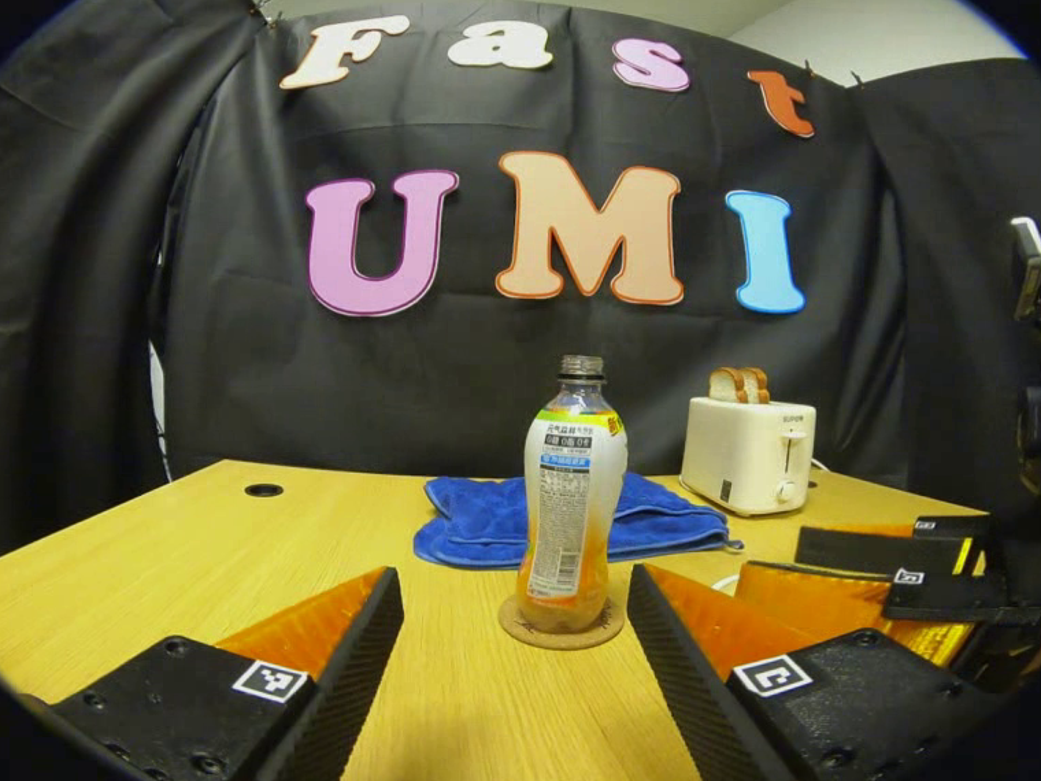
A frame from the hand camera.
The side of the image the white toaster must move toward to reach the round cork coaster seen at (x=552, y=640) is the left.
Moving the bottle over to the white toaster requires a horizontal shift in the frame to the right.
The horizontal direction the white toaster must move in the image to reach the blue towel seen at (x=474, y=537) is left.
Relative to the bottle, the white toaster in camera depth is farther.
